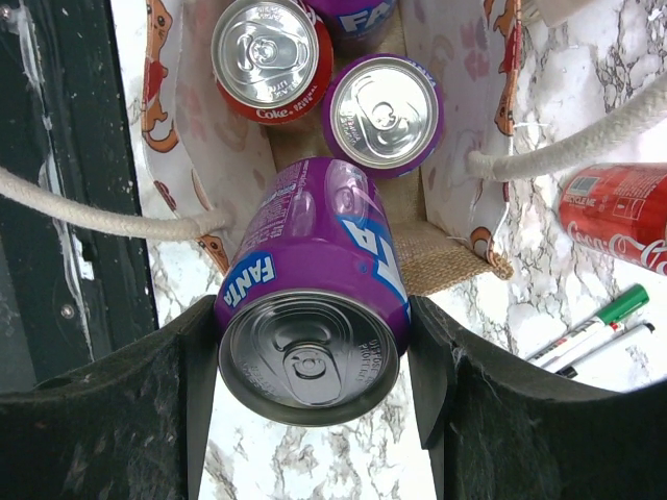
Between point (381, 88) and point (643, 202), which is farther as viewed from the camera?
point (643, 202)

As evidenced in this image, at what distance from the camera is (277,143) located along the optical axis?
1.052 ft

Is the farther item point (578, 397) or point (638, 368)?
point (638, 368)

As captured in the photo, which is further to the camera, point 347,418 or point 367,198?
point 367,198

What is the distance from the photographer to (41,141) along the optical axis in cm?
33.0

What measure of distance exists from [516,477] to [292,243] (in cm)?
8.1

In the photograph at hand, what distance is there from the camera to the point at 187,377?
10.0cm

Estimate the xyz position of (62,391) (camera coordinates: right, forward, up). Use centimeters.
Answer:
(-4.5, 6.7, -2.3)

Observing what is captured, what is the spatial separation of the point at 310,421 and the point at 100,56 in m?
0.33

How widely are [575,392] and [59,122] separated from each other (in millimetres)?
393

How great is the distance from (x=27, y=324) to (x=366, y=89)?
0.37 meters

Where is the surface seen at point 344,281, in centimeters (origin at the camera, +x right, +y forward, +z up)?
(0.3, 11.7, -0.8)

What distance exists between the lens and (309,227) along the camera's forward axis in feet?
0.43

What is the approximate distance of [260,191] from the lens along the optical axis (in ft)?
0.93

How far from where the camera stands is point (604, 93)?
11.89 inches

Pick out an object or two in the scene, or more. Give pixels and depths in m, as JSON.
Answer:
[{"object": "beverage can", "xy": [314, 302], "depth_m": 0.115}, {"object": "red Coke can", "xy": [272, 50], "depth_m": 0.200}]

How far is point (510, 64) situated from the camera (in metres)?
0.17

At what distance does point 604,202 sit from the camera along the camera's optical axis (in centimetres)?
25.7
